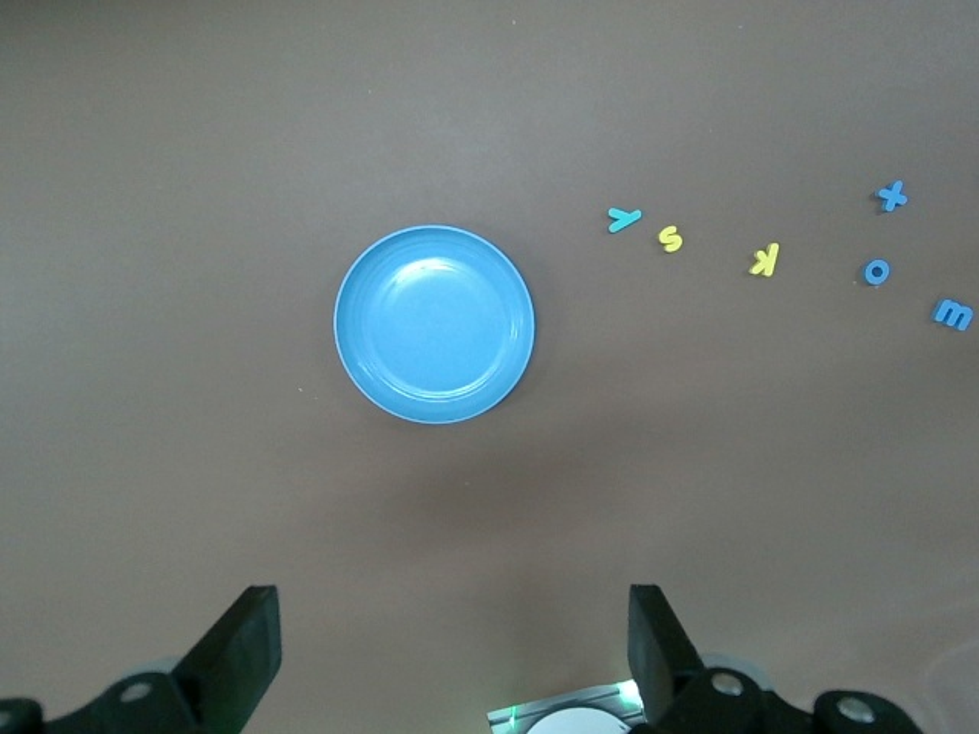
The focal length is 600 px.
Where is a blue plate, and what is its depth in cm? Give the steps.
Pixel: (433, 317)
Endpoints: (362, 253), (504, 395)
Span in the image = sqrt((504 - 362)^2 + (395 - 253)^2) = 201 px
True span: about 19.7 cm
Depth = focal length * true span / span in the image = 600 * 19.7 / 201 = 58.8 cm
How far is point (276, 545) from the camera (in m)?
0.655
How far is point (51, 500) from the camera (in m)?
0.638
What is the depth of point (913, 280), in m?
0.613
